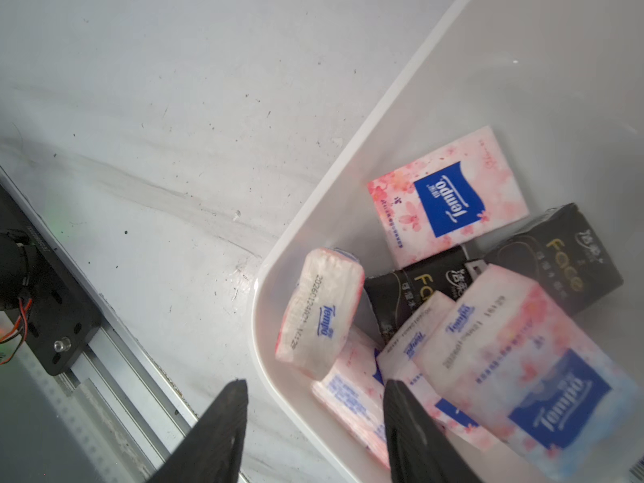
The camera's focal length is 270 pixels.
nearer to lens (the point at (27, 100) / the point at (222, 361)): point at (222, 361)
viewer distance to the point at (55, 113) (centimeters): 25.1
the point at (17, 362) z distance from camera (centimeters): 25.0
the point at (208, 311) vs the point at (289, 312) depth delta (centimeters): 9.4
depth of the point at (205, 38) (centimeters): 22.2
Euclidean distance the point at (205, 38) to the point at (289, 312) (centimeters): 22.7
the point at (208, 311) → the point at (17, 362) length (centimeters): 20.9
